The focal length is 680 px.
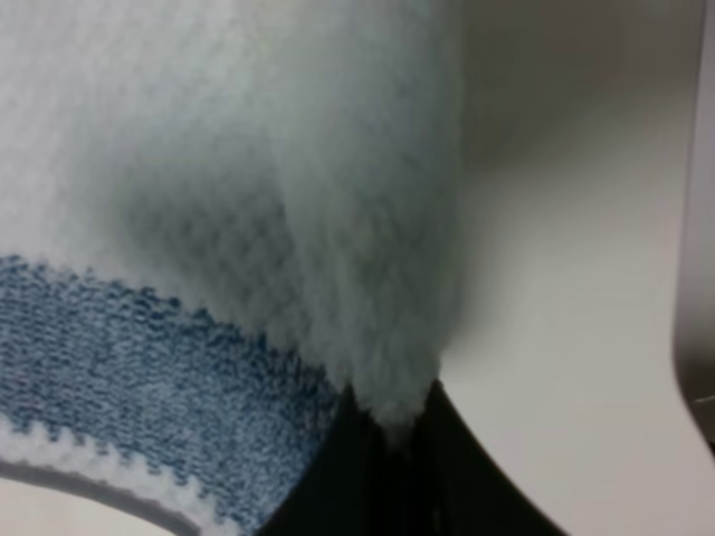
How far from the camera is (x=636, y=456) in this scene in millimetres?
220

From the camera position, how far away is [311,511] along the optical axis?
83mm

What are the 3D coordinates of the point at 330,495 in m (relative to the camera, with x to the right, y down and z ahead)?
(-0.004, 0.029, 0.087)

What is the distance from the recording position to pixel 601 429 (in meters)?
0.216

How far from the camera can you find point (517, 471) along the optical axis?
0.216m

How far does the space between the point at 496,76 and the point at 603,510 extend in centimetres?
14.3

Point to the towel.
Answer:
(280, 223)

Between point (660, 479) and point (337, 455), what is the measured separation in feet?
0.548

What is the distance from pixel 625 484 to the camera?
0.729ft

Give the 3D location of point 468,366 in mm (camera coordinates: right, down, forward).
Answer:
(32, 29, 206)

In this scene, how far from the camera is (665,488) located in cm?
22.4

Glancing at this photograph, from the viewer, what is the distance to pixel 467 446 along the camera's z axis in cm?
9.8

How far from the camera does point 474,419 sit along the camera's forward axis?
8.27 inches
